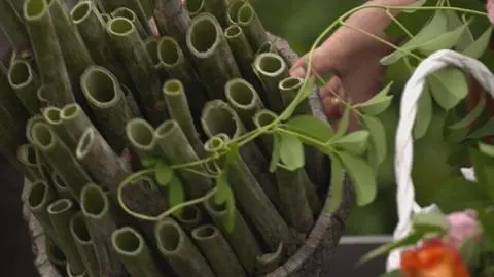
The actual distance between the hollow bamboo end at (204, 35) and the green leaf at (393, 246) is close to 0.47m.
Relative to the camera, the green bamboo cane at (251, 196) sits at a depth of 1.51m.
As far as I can tell, the hollow bamboo end at (204, 35) is 1.54m from the camera.
The distance between the lens and the pink flower at (461, 227) is 1.22m.
As the crow flies, the green bamboo cane at (251, 196) to the pink flower at (461, 227) is 0.37m.
In camera coordinates, the green leaf at (393, 246) has a depth of 1.20m.
